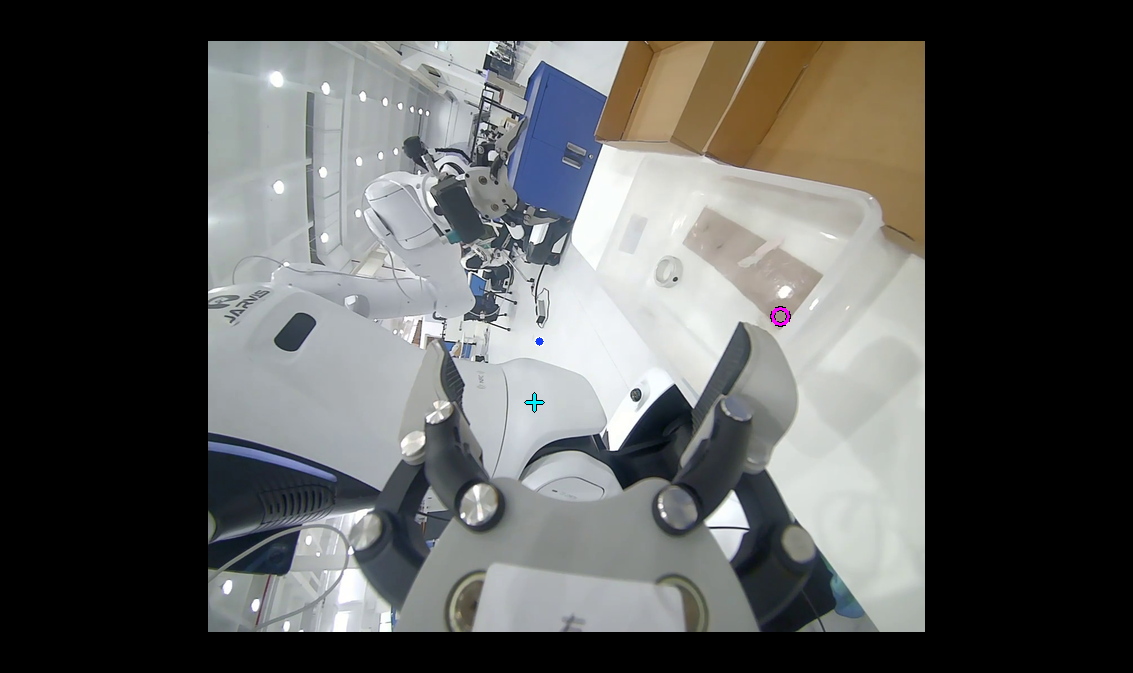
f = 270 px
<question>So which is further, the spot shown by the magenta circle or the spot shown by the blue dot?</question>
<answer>spot shown by the blue dot</answer>
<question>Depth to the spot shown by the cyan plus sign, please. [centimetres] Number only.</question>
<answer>42.7</answer>
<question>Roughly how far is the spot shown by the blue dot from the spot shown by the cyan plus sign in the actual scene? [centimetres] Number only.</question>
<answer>228.3</answer>
